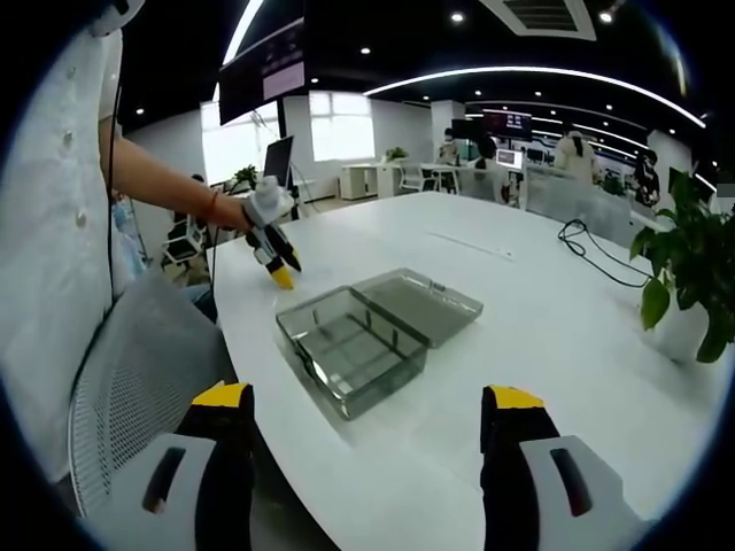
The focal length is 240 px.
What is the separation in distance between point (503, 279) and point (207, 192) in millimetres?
563

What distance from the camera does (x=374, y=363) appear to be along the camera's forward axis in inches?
10.84

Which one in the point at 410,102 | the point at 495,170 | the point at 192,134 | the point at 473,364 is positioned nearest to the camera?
the point at 473,364

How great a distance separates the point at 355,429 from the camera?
0.20m

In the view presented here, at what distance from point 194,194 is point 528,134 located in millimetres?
2908

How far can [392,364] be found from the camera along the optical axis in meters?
0.27

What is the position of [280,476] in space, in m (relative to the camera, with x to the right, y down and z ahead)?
(-0.080, 0.179, 0.156)

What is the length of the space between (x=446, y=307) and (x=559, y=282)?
0.30m

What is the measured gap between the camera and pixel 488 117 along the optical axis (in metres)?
2.01

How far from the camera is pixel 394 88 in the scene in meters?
4.45

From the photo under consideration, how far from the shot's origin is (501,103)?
4081mm

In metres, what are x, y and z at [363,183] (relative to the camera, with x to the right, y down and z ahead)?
(-0.108, -2.053, 4.822)

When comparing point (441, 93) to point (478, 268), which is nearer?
point (478, 268)

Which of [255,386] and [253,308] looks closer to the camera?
[255,386]

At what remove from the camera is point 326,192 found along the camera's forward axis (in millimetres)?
5119

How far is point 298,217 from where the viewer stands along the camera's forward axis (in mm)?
1119

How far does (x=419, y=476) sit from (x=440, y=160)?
4487mm

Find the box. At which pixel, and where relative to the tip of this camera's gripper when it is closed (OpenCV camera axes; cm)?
(345, 341), offset (-3.5, 1.8, 18.6)
